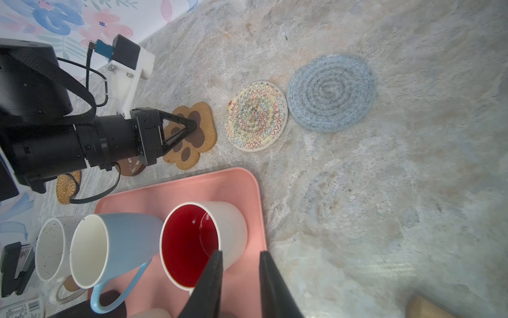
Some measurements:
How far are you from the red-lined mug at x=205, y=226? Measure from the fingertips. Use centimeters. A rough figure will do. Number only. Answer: 19
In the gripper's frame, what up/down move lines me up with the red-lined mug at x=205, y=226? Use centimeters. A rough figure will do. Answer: 12 down
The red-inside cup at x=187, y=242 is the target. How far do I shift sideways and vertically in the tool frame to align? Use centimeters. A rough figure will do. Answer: 8 to the left, 12 down
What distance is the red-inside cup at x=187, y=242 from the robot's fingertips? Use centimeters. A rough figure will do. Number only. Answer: 18
